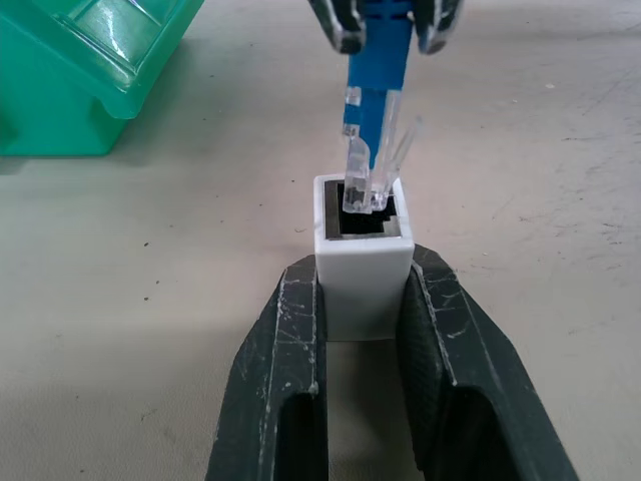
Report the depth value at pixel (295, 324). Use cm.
6.8 cm.
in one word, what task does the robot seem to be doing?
insertion
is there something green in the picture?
yes, there is
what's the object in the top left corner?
a green plastic bin
